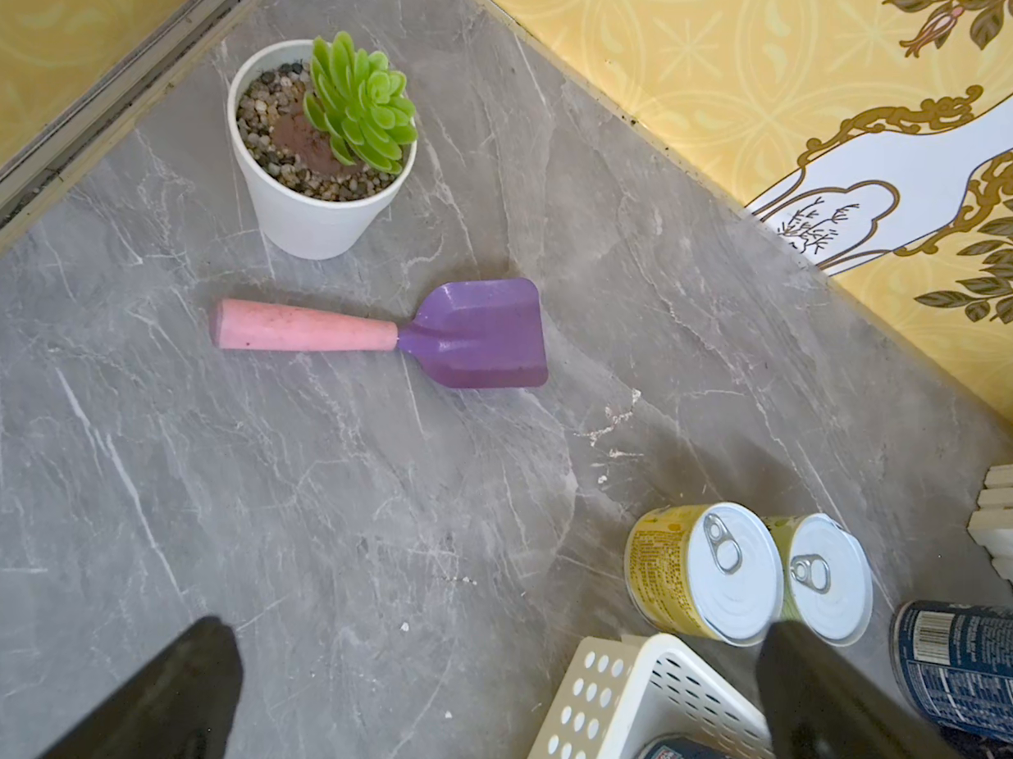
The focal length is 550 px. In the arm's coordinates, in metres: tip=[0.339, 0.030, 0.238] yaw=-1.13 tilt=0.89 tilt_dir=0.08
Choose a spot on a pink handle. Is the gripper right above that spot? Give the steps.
Pink handle: pixel (248, 324)
Where the gripper would land: (322, 583)
Offset right in the image ≈ -0.053 m
Offset up in the image ≈ 0.121 m
Image right, in the arm's axes = (cos(yaw), sin(yaw)) = (cos(-1.13), sin(-1.13)) = (0.427, -0.904)
Image up, in the arm's axes = (-sin(yaw), cos(yaw)) = (0.904, 0.427)
Move = offset right · image right + offset up · image up = -0.053 · (0.427, -0.904) + 0.121 · (0.904, 0.427) = (0.087, 0.100) m
Target = tip + move = (0.339, 0.030) + (0.087, 0.100) = (0.426, 0.130) m
Distance to move = √(0.087² + 0.100²) = 0.133 m
Lined up (within 0.02 m)? 0.133 ≥ 0.02, so no
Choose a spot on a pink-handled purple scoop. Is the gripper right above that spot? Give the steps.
Pink-handled purple scoop: pixel (472, 335)
Where the gripper would land: (322, 583)
Offset right in the image ≈ 0.080 m
Offset up in the image ≈ 0.140 m
Image right, in the arm's axes = (cos(yaw), sin(yaw)) = (cos(-1.13), sin(-1.13)) = (0.427, -0.904)
Image up, in the arm's axes = (-sin(yaw), cos(yaw)) = (0.904, 0.427)
Move = offset right · image right + offset up · image up = 0.080 · (0.427, -0.904) + 0.140 · (0.904, 0.427) = (0.161, -0.013) m
Target = tip + move = (0.339, 0.030) + (0.161, -0.013) = (0.500, 0.017) m
Distance to move = √(0.161² + (-0.013)²) = 0.162 m
Lined up (within 0.02 m)? 0.162 ≥ 0.02, so no
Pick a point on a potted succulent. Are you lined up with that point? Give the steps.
Potted succulent: pixel (324, 134)
Where the gripper would land: (322, 583)
Offset right in the image ≈ -0.028 m
Offset up in the image ≈ 0.200 m
Image right, in the arm's axes = (cos(yaw), sin(yaw)) = (cos(-1.13), sin(-1.13)) = (0.427, -0.904)
Image up, in the arm's axes = (-sin(yaw), cos(yaw)) = (0.904, 0.427)
Move = offset right · image right + offset up · image up = -0.028 · (0.427, -0.904) + 0.200 · (0.904, 0.427) = (0.169, 0.111) m
Target = tip + move = (0.339, 0.030) + (0.169, 0.111) = (0.508, 0.141) m
Distance to move = √(0.169² + 0.111²) = 0.202 m
Lined up (within 0.02 m)? 0.202 ≥ 0.02, so no
